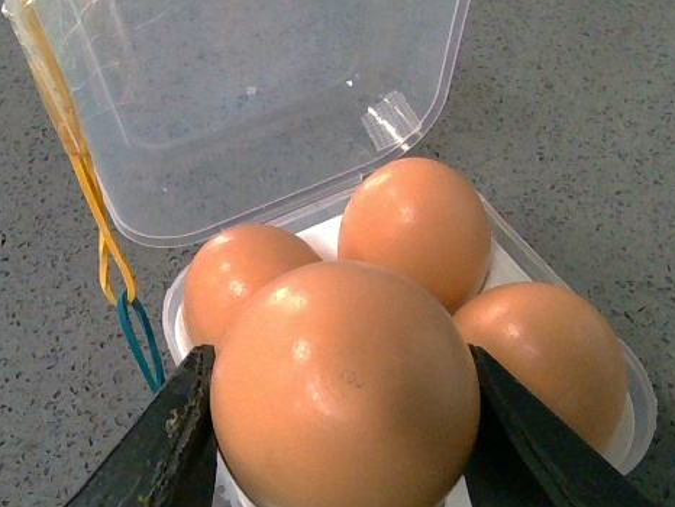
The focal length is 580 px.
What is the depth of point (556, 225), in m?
0.215
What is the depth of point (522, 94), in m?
0.265
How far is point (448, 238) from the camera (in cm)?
14.6
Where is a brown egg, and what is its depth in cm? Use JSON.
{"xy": [345, 388], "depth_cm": 7.7}
